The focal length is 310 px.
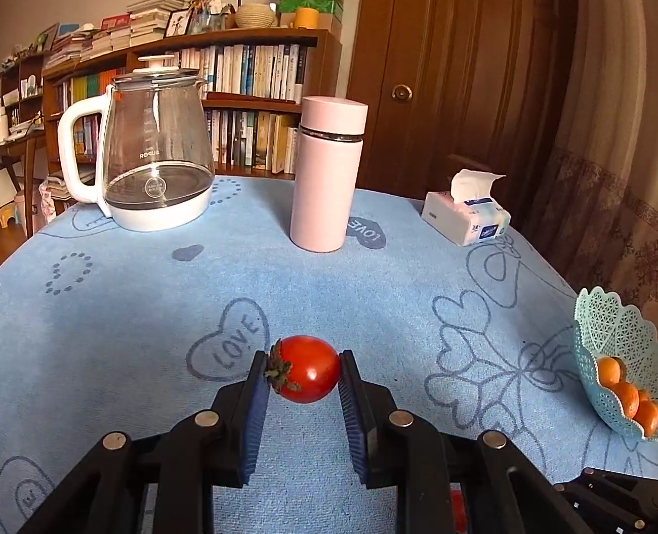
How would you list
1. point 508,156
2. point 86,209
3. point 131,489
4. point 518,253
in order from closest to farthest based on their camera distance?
1. point 131,489
2. point 86,209
3. point 518,253
4. point 508,156

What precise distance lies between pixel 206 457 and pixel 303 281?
229 mm

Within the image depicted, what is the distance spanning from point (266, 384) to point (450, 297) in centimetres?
24.7

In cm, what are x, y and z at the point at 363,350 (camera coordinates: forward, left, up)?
(23.4, -2.7, -6.4)

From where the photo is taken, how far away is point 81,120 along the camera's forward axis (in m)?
1.103

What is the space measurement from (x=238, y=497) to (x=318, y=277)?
20.8cm

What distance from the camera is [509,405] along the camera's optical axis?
0.660ft

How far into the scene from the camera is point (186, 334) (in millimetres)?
211

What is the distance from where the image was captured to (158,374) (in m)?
0.177

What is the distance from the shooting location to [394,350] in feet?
0.784

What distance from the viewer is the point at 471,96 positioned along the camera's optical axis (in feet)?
3.057

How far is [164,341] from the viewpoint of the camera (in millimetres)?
200

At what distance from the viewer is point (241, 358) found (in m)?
0.206

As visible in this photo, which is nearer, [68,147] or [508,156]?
[68,147]

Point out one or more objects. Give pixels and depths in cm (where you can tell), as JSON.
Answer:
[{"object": "tissue pack", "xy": [464, 215], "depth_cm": 39.7}, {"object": "white handle", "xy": [68, 148], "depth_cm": 24.5}, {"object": "light-blue lattice fruit basket", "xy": [631, 336]}, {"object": "pink thermos", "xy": [327, 174], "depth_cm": 29.2}, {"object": "blue tablecloth", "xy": [105, 326], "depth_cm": 19.3}, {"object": "red tomato", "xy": [307, 369], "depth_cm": 10.5}]

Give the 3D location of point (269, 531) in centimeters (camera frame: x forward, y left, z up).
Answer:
(11.4, 2.7, -13.5)

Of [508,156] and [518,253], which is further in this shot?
[508,156]

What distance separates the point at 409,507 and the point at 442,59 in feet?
4.021
